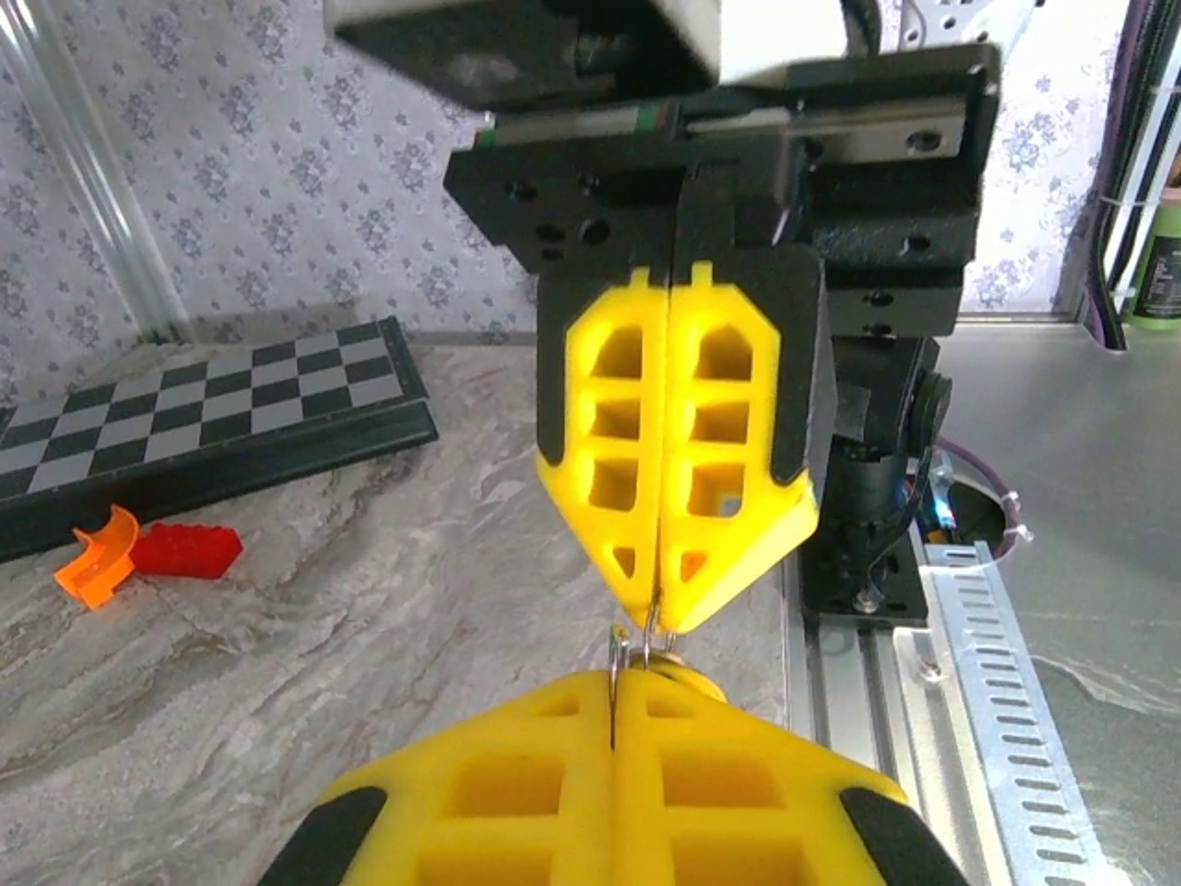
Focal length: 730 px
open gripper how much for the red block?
Approx. 3.4 centimeters
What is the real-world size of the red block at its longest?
Approx. 7.3 centimeters
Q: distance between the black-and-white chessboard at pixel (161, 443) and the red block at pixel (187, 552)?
Approx. 12.0 centimeters
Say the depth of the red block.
Approx. 49.3 centimeters
